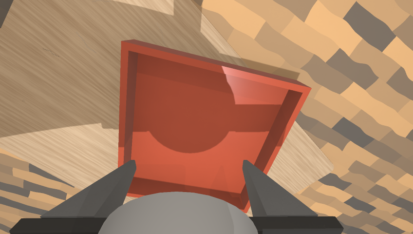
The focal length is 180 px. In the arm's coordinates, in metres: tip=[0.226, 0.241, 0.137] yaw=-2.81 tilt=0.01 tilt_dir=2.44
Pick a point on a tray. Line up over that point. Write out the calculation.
Tray: pixel (199, 121)
Going straight down, the gripper lands at: (192, 134)
Gap right in the image ~ 0.006 m
Gap up in the image ~ 0.013 m
Image right, in the arm's axes = (cos(yaw), sin(yaw)) = (cos(-2.81), sin(-2.81)) = (-0.946, -0.326)
Image up, in the arm's axes = (-sin(yaw), cos(yaw)) = (0.326, -0.946)
Move = gap right * image right + gap up * image up = 0.006 * (-0.946, -0.326) + 0.013 * (0.326, -0.946) = (-0.001, -0.014) m
Target = tip + move = (0.226, 0.241) + (-0.001, -0.014) = (0.225, 0.227) m
Distance to move = sqrt((-0.001)**2 + (-0.014)**2) = 0.014 m
Already lined up (within 0.02 m)? 0.014 < 0.02, so yes
